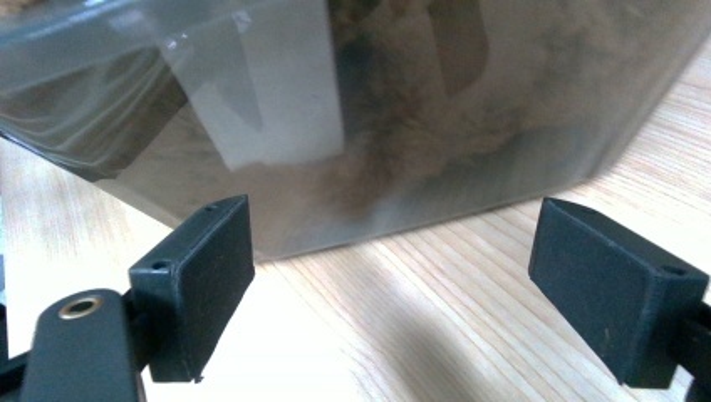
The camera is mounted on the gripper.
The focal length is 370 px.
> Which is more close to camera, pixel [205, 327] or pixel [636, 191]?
Pixel [205, 327].
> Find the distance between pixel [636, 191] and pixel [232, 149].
Approx. 6.2 in.
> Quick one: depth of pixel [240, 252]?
Approx. 3.4 in.
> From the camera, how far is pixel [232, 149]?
Approx. 3.7 in.
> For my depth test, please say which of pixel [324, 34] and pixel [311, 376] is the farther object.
Pixel [311, 376].
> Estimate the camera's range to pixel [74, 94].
Approx. 3.0 in.
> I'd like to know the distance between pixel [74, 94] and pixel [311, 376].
Approx. 4.7 in.
